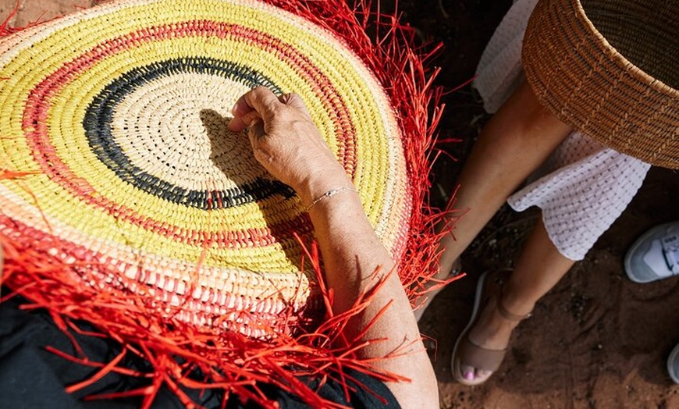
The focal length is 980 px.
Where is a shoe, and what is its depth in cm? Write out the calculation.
Pixel: (467, 345)
Edges: (466, 384), (502, 270)
Size in the image = √((502 − 466)² + (384 − 270)²) = 120 px
Physical size ≈ 21.0 cm
Depth = focal length × physical size ÷ size in the image = 980 × 21.0 ÷ 120 = 171.5 cm
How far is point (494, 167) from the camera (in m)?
1.396
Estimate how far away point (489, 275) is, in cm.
175.4
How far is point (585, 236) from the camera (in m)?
1.385
